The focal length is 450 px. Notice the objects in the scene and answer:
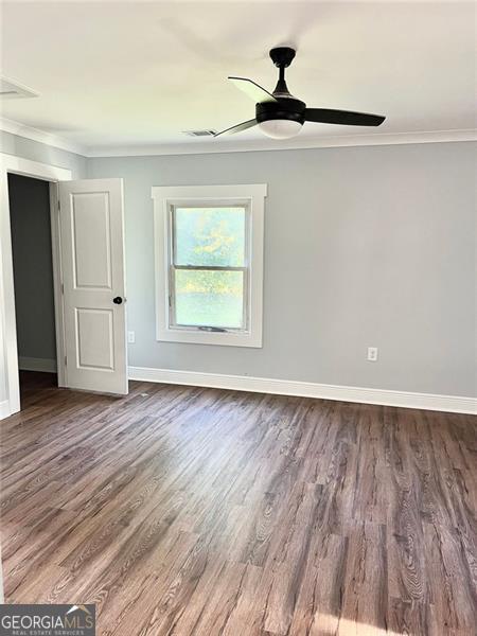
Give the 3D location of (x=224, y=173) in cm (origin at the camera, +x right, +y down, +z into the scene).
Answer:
(-14, -146, 450)

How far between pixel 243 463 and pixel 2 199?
2.87 metres

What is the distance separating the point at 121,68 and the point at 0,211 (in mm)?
1810

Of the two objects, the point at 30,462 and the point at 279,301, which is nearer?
the point at 30,462

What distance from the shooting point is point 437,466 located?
10.1ft

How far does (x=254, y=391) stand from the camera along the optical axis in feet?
15.2

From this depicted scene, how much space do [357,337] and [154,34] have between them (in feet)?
10.1

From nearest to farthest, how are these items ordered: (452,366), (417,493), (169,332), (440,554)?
(440,554), (417,493), (452,366), (169,332)

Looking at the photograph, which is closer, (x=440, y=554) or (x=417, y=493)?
(x=440, y=554)

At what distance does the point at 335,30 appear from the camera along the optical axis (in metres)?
2.07

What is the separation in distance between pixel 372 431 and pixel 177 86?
2943 millimetres

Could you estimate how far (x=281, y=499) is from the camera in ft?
8.64

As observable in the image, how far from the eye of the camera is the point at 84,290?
446 cm

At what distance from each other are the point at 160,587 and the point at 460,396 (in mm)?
3264

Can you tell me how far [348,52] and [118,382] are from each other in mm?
3407

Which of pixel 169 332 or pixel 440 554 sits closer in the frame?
pixel 440 554

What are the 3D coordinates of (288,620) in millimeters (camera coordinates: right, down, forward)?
(202, 1212, 1784)

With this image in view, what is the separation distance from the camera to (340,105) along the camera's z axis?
10.6 ft

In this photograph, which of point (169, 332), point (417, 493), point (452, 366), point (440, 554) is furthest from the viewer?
point (169, 332)

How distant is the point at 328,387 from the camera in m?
4.44

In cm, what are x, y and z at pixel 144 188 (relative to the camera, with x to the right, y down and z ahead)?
(-100, -138, 474)

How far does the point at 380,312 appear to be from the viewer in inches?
166

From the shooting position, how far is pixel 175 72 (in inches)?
102
